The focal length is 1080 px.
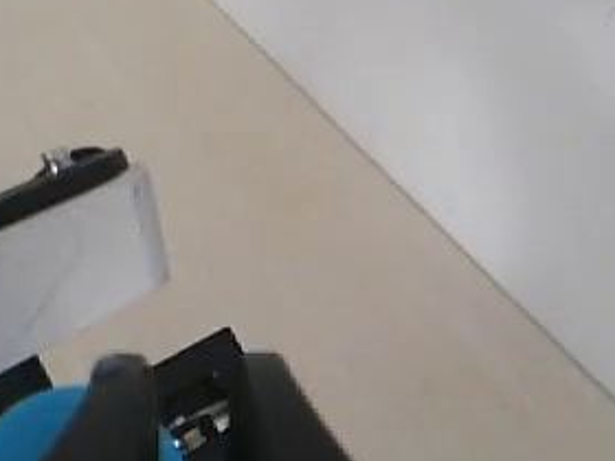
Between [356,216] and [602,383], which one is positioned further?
[356,216]

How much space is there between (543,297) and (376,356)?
0.326ft

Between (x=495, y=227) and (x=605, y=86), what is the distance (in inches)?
4.88

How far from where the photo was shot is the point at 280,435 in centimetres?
9.3

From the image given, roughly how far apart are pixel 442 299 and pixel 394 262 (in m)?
0.038

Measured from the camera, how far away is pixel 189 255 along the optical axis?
2.017ft

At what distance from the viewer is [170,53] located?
822 millimetres

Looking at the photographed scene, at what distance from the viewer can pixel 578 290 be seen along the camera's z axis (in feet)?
1.894

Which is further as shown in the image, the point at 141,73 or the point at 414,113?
the point at 141,73

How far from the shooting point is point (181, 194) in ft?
2.179

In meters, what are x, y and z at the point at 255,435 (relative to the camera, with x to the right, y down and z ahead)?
(-0.004, 0.017, 0.094)

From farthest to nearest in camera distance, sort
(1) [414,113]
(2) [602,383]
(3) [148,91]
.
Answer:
(3) [148,91] > (1) [414,113] > (2) [602,383]

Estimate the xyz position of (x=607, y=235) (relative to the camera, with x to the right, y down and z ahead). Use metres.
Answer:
(0.146, 0.002, 0.550)

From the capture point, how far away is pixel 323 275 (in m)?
0.623

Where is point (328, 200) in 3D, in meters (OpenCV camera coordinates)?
(0.013, -0.019, 0.688)

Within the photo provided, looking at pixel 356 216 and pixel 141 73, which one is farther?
pixel 141 73

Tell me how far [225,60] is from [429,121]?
9.06 inches

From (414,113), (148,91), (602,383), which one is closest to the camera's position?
(602,383)

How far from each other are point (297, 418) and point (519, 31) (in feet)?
1.633

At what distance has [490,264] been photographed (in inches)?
25.08

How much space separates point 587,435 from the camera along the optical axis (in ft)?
1.827

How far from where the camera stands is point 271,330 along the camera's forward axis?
57.6 centimetres

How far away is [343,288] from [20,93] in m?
0.277
